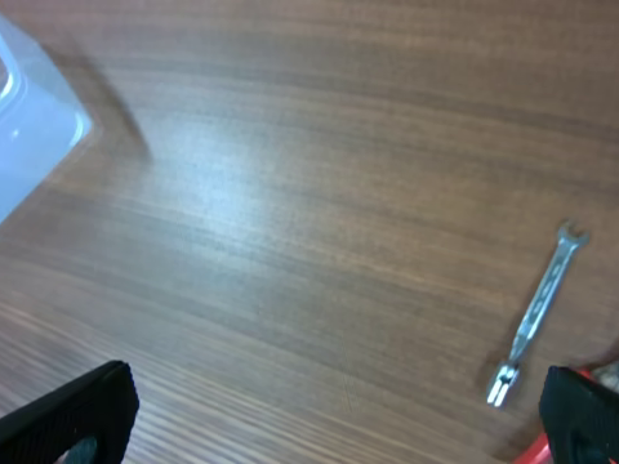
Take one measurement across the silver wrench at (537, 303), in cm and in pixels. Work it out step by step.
Real size ≈ 14.1 cm
Edge pixels: (487, 402), (573, 233)
Size in the image = √((573 - 487)² + (402 - 233)²) = 190 px
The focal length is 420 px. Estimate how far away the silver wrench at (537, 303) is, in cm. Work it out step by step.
Distance = focal length · real size / size in the image = 420 · 14.1 / 190 = 31.2 cm
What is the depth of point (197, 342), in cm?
37.6
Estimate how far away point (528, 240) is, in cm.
32.2
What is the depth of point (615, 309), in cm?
29.9
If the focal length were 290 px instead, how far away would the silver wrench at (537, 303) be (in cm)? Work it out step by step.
Distance = focal length · real size / size in the image = 290 · 14.1 / 190 = 21.5 cm
